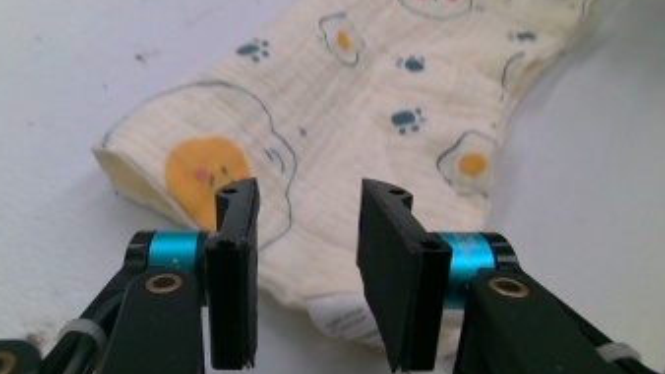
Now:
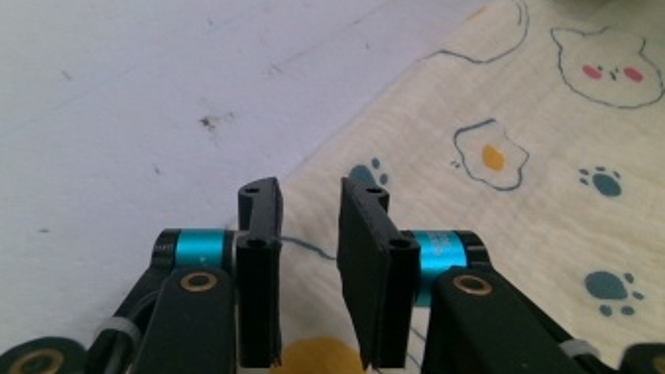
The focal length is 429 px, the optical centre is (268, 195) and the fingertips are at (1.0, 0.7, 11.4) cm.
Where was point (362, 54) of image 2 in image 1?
[255, 8]
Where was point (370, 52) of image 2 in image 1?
[261, 6]
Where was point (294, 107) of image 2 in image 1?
[203, 44]
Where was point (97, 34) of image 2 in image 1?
[58, 12]
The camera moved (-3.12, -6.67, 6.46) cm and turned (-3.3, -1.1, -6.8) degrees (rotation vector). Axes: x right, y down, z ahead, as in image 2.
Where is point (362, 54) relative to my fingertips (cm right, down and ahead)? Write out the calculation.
In image 1: (255, 8)
Lens distortion: small
With the camera's turn undone = (255, 8) rotated by (3.3, 1.1, 6.8) degrees = (287, -22)
Disparity in y = -22 - 54 = -76 px
Pixels from centre = -22 - 195 = -217 px
Depth = (focal length · move down - pixels from centre · move ahead) / disparity = (429 · (-6.67) - (-217) · 6.46) / (-76) = (-2861.43 - (-1401.82)) / (-76) = -1459.61 / (-76) = 19.2 cm
Right of the camera = (x - centre x) · depth / focal length = (362 - 268) · 19.2 / 429 = 4.2 cm
Down from the camera = (y - centre y) · depth / focal length = (54 - 195) · 19.2 / 429 = -6.3 cm
Offset = (right, down, depth) - fingertips = (4.2, -6.3, 19.2) - (1.0, 0.7, 11.4) = (3.2, -7.0, 7.8) cm
If I closed now, would that point be between the fingertips? no
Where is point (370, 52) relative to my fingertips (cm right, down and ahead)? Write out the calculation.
In image 1: (261, 6)
Lens distortion: small
With the camera's turn undone = (261, 6) rotated by (3.3, 1.1, 6.8) degrees = (294, -23)
Disparity in x = 294 - 370 = -76 px
Pixels from centre = 294 - 268 = 26 px
Depth = (focal length · move right - pixels from centre · move ahead) / disparity = (429 · (-3.12) - 26 · 6.46) / (-76) = (-1338.48 - 167.96) / (-76) = -1506.44 / (-76) = 19.8 cm
Right of the camera = (x - centre x) · depth / focal length = (370 - 268) · 19.8 / 429 = 4.7 cm
Down from the camera = (y - centre y) · depth / focal length = (52 - 195) · 19.8 / 429 = -6.6 cm
Offset = (right, down, depth) - fingertips = (4.7, -6.6, 19.8) - (1.0, 0.7, 11.4) = (3.7, -7.3, 8.4) cm
If I closed now, would that point be between the fingertips? no
